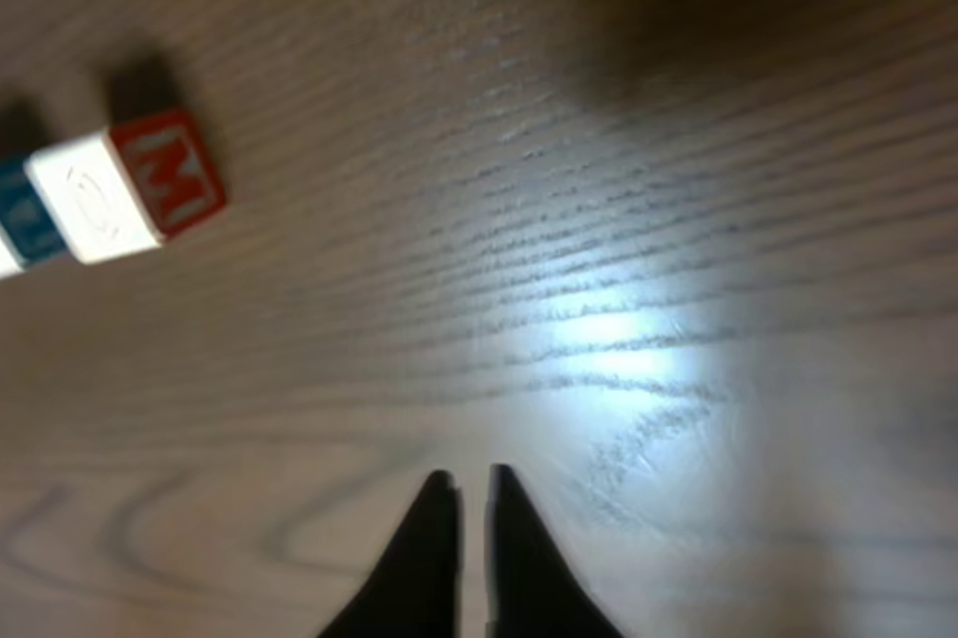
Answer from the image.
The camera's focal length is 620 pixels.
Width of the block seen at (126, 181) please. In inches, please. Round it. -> 1 in.
